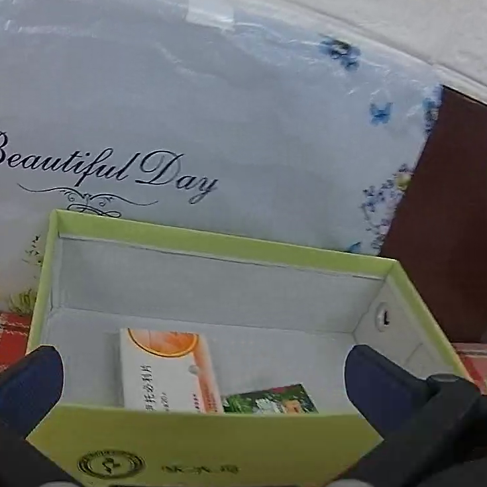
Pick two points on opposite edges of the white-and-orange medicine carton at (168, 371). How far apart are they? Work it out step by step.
True size: about 6.5 cm
Edge pixels: (120, 369), (214, 373)
Size in the image = sqrt((214 - 120)^2 + (373 - 369)^2) = 94 px
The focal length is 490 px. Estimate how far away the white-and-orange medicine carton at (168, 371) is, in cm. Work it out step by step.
Depth = focal length * true size / size in the image = 490 * 6.5 / 94 = 33.9 cm
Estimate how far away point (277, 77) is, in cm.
30.6
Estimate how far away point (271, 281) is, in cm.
38.0
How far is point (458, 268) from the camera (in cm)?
42.6
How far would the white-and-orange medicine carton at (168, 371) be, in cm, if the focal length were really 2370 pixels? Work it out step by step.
Depth = focal length * true size / size in the image = 2370 * 6.5 / 94 = 163.9 cm
